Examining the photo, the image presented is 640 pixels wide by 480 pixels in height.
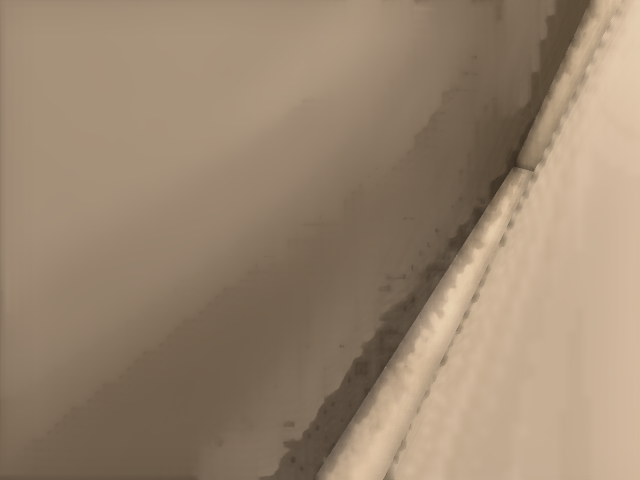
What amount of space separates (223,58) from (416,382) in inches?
36.69

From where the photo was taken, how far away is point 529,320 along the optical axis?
0.071 metres

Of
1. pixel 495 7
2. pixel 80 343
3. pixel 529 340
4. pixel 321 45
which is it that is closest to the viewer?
pixel 529 340

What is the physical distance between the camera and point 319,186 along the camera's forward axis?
0.210 m

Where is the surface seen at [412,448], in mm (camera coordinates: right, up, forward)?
(71, -161, 247)

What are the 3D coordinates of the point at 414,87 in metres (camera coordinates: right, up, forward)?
(0.079, 0.128, 0.269)

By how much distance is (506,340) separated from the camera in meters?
0.086

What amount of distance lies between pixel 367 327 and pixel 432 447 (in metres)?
0.380

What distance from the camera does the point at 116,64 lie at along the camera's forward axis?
0.091 metres

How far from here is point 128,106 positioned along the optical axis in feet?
0.322

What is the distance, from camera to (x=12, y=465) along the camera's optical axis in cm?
11.6

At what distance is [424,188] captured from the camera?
1.429 feet

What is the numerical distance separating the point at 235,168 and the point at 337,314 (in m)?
0.244

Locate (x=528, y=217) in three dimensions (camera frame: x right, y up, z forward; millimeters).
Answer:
(167, 18, 257)

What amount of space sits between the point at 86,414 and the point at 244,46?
162 millimetres

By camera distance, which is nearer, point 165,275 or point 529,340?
point 529,340

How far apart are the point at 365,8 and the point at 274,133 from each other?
0.088 meters

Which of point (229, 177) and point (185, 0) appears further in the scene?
point (229, 177)

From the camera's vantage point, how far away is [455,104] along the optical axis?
390mm

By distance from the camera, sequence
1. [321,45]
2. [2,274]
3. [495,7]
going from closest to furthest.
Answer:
1. [2,274]
2. [321,45]
3. [495,7]

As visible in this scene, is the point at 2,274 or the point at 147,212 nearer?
the point at 2,274

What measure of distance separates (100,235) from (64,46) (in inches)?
2.17

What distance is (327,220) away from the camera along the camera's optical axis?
0.784 ft
